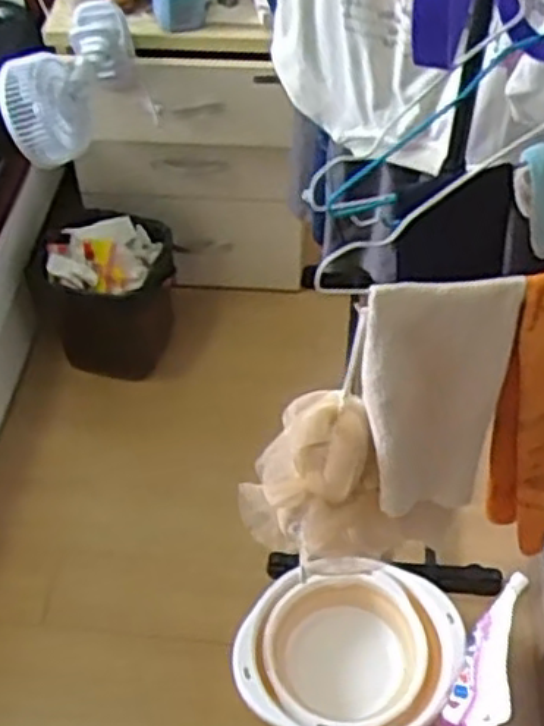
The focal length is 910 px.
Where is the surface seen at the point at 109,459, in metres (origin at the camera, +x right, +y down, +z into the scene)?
(-0.300, 0.179, 1.661)

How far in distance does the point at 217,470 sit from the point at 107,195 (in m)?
0.56

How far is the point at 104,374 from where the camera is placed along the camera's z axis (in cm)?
172.6

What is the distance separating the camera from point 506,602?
1.18 metres

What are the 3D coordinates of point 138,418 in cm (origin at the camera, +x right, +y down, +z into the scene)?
(-25.4, 10.7, 172.2)

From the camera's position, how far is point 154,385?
5.766 ft

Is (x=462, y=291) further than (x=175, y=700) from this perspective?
No

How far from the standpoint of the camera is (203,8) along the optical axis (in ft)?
5.00

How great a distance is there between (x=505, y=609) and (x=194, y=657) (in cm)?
48.9

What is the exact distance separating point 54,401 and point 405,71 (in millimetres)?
955

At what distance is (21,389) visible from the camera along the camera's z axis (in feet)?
5.37

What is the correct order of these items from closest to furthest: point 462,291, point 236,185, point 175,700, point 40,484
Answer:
point 462,291
point 175,700
point 40,484
point 236,185

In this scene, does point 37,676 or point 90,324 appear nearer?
point 37,676

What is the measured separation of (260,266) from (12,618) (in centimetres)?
86.4

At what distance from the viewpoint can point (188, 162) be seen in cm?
171.0

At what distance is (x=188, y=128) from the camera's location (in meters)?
1.60

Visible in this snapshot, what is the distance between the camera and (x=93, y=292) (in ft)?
5.41

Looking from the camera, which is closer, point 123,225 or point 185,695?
point 185,695

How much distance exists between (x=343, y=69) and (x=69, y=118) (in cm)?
52.0

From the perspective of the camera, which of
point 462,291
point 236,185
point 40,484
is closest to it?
point 462,291

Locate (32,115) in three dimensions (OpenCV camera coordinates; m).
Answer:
(-0.355, -0.365, 1.389)

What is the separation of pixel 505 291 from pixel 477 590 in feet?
2.75

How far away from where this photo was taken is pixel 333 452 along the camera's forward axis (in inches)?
32.40
